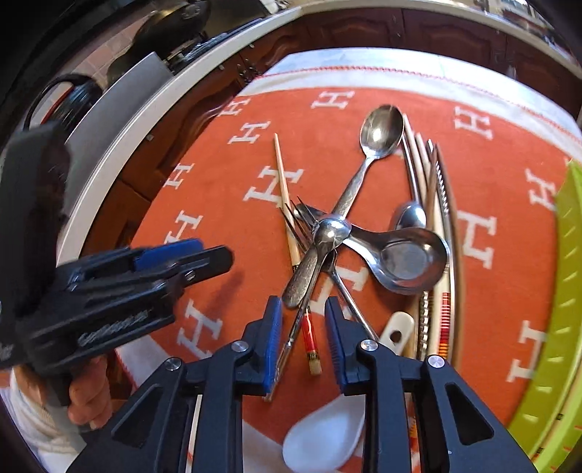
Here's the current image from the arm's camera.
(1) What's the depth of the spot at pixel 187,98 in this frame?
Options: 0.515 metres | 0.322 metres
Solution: 0.322 metres
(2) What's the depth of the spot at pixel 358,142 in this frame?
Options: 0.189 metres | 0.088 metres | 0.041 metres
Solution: 0.189 metres
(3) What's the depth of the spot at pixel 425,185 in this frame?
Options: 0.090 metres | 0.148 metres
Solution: 0.148 metres
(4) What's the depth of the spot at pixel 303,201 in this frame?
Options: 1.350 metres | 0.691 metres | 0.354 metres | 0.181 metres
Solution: 0.181 metres
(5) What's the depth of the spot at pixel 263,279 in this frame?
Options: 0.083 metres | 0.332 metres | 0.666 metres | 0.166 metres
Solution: 0.166 metres
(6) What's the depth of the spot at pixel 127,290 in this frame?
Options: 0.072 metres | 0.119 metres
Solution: 0.072 metres
